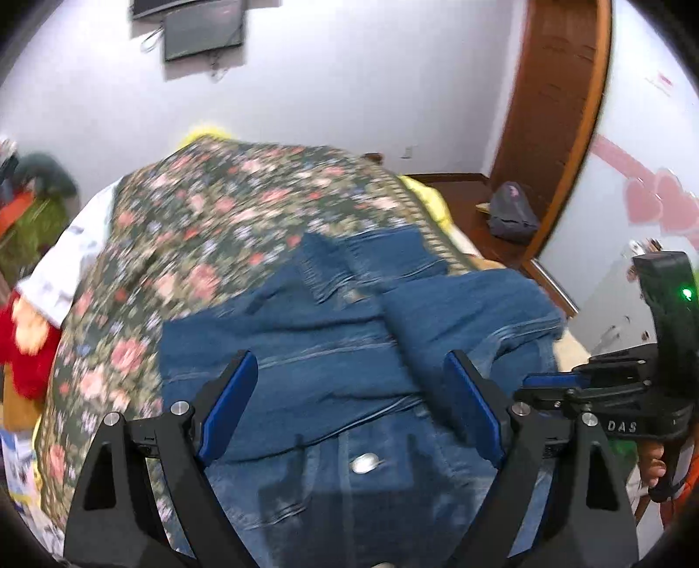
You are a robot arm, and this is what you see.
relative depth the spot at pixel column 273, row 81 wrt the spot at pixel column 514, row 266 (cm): -25.4
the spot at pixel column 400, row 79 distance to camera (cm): 129.0
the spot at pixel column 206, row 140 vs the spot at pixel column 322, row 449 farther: spot at pixel column 206, row 140
